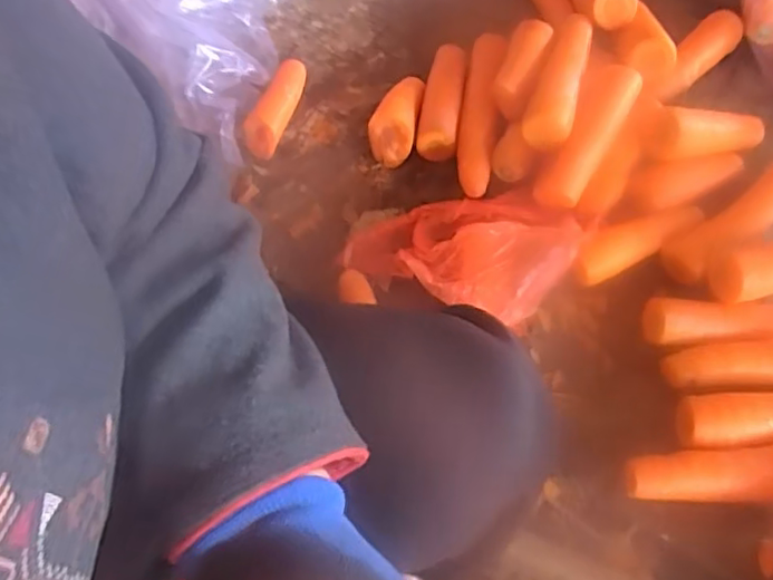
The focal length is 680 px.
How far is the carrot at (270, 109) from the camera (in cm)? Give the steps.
Edges: (298, 59), (251, 155)
True size ≈ 10.7 cm
Size in pixels = √((298 − 251)² + (155 − 59)²) = 107 px
Depth = focal length × true size ÷ size in pixels = 680 × 10.7 ÷ 107 = 68.0 cm
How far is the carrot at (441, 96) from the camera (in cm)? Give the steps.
Edges: (449, 44), (432, 161)
True size ≈ 12.1 cm
Size in pixels = √((449 − 432)² + (161 − 44)²) = 118 px
Depth = focal length × true size ÷ size in pixels = 680 × 12.1 ÷ 118 = 69.7 cm
